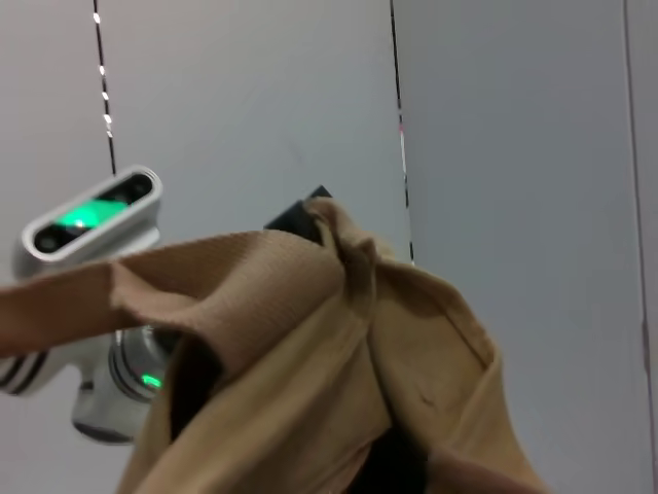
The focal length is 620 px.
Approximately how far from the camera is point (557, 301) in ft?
2.22

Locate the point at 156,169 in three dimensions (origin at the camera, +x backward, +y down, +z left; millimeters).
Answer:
(-798, -101, 229)

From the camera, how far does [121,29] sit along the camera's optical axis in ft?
2.54

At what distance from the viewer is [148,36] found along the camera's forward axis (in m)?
0.78

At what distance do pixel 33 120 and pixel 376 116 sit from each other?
17.62 inches

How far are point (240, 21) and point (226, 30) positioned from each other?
2.2 cm

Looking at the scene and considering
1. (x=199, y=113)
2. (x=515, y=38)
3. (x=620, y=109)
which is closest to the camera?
(x=620, y=109)

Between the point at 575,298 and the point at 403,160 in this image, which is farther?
the point at 403,160

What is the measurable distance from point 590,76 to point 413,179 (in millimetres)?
332

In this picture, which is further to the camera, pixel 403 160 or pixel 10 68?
pixel 403 160

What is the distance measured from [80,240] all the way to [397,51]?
2.180 feet

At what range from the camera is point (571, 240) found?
2.126 feet

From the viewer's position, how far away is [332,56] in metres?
0.87

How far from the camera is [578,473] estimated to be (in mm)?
679

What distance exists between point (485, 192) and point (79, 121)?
0.50 metres

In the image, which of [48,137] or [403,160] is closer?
[48,137]

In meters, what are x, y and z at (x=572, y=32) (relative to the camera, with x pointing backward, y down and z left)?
(-0.614, -0.211, -0.230)

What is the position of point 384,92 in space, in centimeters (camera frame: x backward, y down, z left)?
(-90.3, -22.6, -6.9)

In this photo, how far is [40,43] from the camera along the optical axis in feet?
2.43

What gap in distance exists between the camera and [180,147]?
80.7cm

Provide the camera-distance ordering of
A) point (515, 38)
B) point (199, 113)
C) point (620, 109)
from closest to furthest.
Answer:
1. point (620, 109)
2. point (515, 38)
3. point (199, 113)

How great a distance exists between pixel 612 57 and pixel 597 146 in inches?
3.23

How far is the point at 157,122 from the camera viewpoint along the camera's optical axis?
794 millimetres
